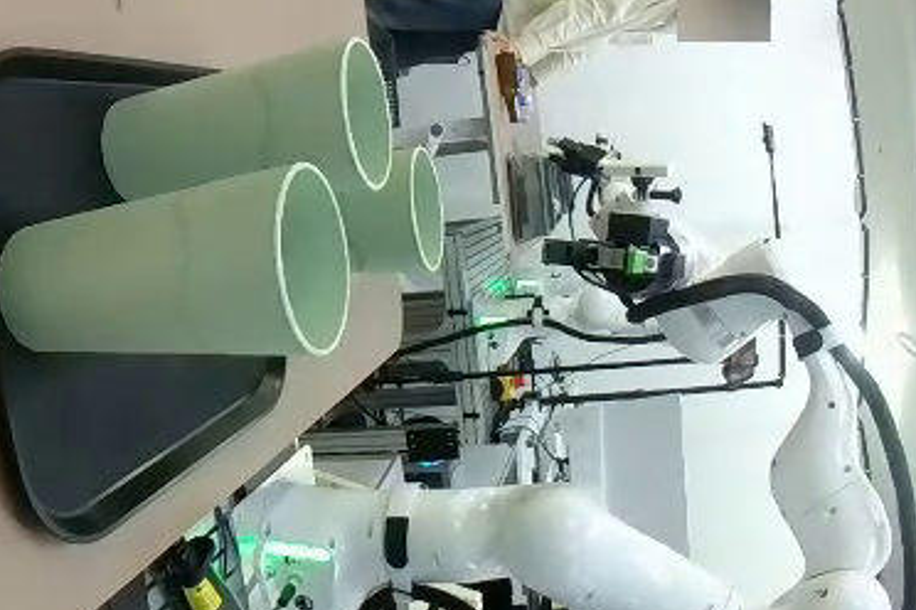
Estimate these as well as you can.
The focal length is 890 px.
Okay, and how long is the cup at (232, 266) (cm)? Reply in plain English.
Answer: Maybe 16.6 centimeters.
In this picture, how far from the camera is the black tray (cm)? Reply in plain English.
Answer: Around 48.1 centimeters.
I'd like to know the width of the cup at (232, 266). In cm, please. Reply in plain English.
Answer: Looks like 7.0 centimeters.
